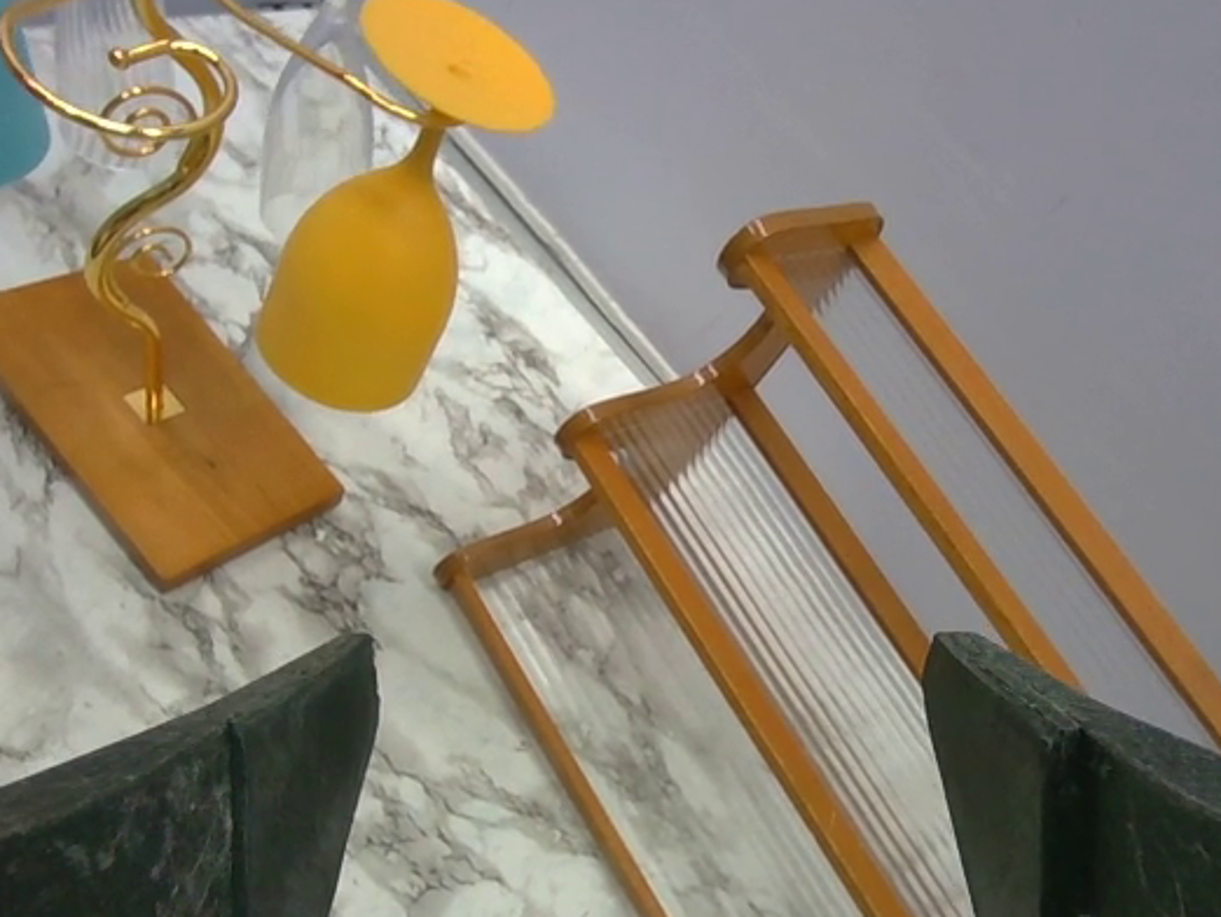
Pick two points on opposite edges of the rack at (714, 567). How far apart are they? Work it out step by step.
Actual span ≈ 33.0 cm
Edge pixels: (608, 857), (1084, 505)
Span in the image = √((1084 - 608)² + (857 - 505)²) = 592 px
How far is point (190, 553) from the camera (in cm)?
52.2
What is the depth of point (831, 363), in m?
0.419
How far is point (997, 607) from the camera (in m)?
0.387
